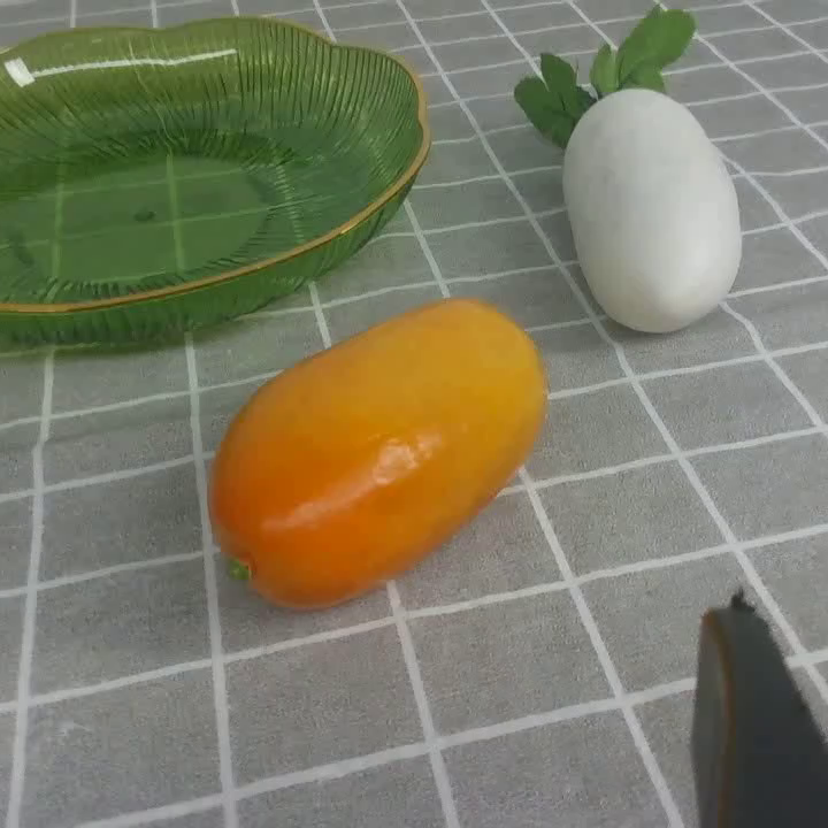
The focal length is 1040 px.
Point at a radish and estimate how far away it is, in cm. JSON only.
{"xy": [645, 179], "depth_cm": 35.4}
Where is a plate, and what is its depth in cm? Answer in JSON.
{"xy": [93, 191], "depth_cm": 46.4}
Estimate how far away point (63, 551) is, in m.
0.30
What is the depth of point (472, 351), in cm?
28.2
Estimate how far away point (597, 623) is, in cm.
27.5
